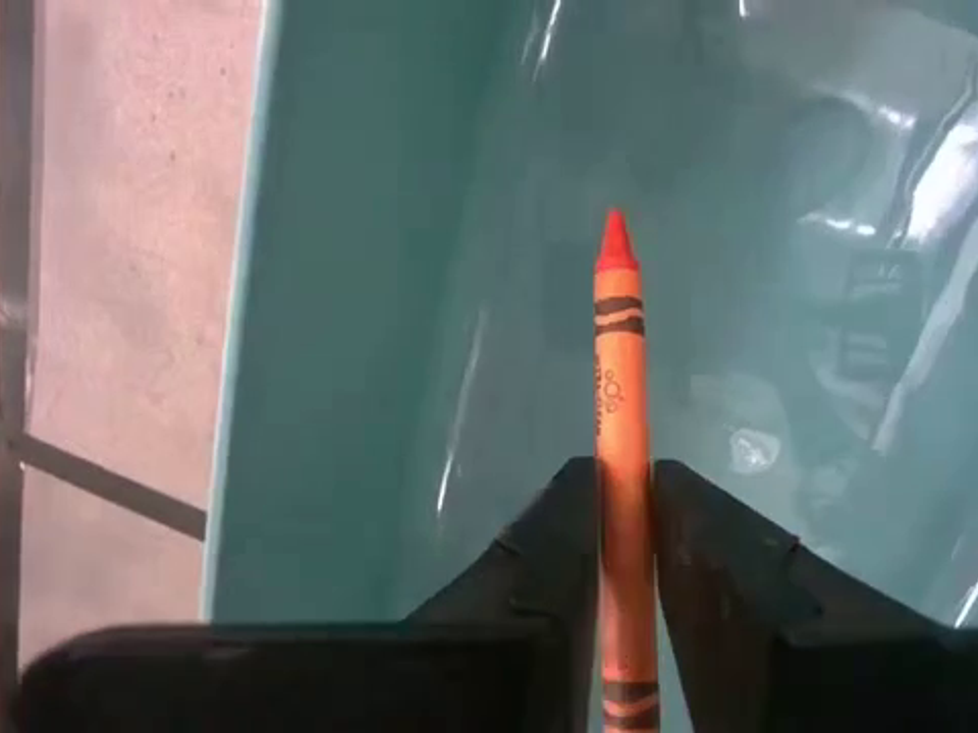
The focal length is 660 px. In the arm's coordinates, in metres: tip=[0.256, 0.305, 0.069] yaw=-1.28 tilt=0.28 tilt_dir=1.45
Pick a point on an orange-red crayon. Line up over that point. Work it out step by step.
Orange-red crayon: at (614, 440)
Where the gripper would land: (670, 390)
Error right in the image ≈ -0.002 m
Error up in the image ≈ 0.009 m, after correcting for the viewing angle (in raw pixels, the point is below the landing spot)
Image right, in the arm's axes = (cos(yaw), sin(yaw)) = (cos(-1.28), sin(-1.28)) = (0.287, -0.958)
Image up, in the arm's axes = (-sin(yaw), cos(yaw)) = (0.958, 0.287)
Move = error right · image right + error up · image up = -0.002 · (0.287, -0.958) + 0.009 · (0.958, 0.287) = (0.008, 0.004) m
Target = tip + move = (0.256, 0.305) + (0.008, 0.004) = (0.264, 0.309) m
Length of the move = √(0.008² + 0.004²) = 0.009 m
Lined up before moving (within 0.02 m)? 0.009 < 0.02, so yes
